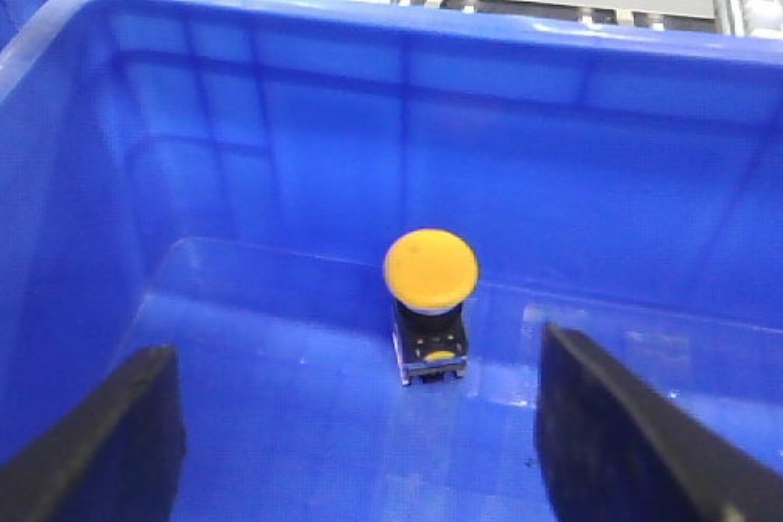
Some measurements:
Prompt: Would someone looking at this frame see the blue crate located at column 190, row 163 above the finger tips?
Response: Yes.

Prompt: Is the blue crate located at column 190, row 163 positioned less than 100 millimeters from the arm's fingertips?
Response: no

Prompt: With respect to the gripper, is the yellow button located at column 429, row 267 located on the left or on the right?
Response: For alignment with the yellow button located at column 429, row 267, the direction of travel is right.

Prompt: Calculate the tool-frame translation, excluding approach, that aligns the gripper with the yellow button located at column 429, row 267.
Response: To line the gripper up with the yellow button located at column 429, row 267 in its own frame, it should move 3.2 centimeters to the right and 6.6 centimeters down.

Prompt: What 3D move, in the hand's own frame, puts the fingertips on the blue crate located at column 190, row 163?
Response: In the end effector's frame, the offset from the fingertips to the blue crate located at column 190, row 163 is 7.6 centimeters to the left, 4.7 centimeters down and 24.7 centimeters forward.

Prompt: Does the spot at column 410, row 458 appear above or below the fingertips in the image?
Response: In the image, the spot at column 410, row 458 is below the fingertips.

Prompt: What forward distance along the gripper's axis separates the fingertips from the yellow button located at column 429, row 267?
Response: The approach-axis offset between the TCP and the yellow button located at column 429, row 267 is 17.2 centimeters.

